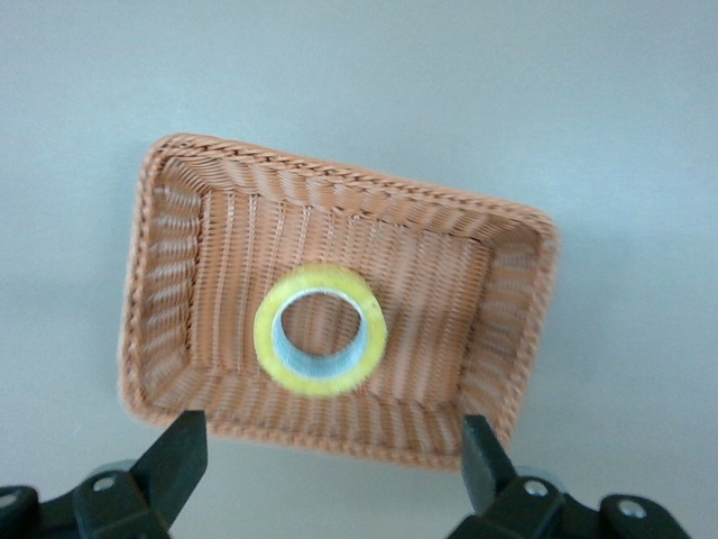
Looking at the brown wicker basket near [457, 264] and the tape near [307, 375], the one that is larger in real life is the brown wicker basket.
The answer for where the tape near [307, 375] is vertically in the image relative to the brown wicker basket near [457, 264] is down.
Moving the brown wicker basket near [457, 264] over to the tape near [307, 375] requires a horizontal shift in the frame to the left.
